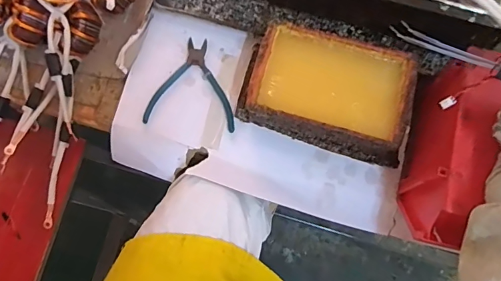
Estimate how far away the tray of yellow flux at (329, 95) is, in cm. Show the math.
Edges: (248, 73), (411, 114)
Real size ≈ 22.6 cm
Size in the image = √((411 - 248)² + (114 - 73)²) = 168 px
Focal length ≈ 410 px
Depth = focal length · real size / size in the image = 410 · 22.6 / 168 = 55.2 cm
